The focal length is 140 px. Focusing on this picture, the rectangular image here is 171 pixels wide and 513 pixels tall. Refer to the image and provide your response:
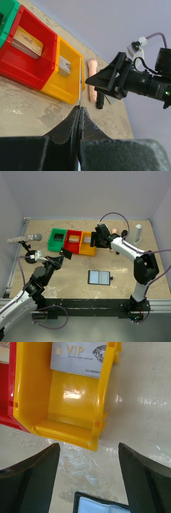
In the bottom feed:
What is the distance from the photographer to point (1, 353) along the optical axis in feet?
0.768

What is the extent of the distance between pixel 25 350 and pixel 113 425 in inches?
6.53

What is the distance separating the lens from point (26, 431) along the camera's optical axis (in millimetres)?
239

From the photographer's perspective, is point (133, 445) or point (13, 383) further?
point (133, 445)

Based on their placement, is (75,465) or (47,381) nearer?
(47,381)

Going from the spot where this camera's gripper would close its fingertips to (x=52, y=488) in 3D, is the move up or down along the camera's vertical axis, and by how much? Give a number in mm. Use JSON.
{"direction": "down", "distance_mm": 33}

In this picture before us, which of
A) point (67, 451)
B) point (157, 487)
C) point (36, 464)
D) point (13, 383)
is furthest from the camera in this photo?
point (67, 451)

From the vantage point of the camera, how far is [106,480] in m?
0.266

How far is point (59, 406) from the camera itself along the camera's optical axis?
25.7 cm

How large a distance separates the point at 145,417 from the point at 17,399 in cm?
19.1

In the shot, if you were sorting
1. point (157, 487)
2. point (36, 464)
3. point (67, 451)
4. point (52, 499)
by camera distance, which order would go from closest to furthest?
point (157, 487), point (36, 464), point (67, 451), point (52, 499)

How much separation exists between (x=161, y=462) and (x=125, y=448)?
0.150m

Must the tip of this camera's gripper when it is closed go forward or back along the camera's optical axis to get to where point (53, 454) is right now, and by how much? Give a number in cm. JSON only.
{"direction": "back", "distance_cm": 2.2}

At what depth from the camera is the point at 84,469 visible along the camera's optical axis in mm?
274

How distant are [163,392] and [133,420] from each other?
0.060 meters

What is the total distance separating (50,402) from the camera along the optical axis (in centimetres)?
25.9

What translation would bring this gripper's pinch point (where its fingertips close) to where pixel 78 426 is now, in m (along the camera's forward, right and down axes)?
(0.105, -0.015, -0.021)

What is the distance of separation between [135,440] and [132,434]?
0.012m

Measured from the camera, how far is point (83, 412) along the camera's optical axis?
0.247 metres

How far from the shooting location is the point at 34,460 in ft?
0.318

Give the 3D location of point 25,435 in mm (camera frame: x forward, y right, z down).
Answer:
(292, -124, 16)

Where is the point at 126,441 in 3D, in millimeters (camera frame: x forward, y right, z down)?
(240, 71, 24)

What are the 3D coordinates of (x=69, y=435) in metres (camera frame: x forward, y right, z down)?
(0.216, -0.024, 0.013)

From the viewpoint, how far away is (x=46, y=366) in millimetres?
223

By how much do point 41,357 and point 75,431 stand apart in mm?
120

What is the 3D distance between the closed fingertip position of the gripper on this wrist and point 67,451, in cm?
13.4

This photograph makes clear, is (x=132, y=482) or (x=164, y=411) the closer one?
(x=132, y=482)
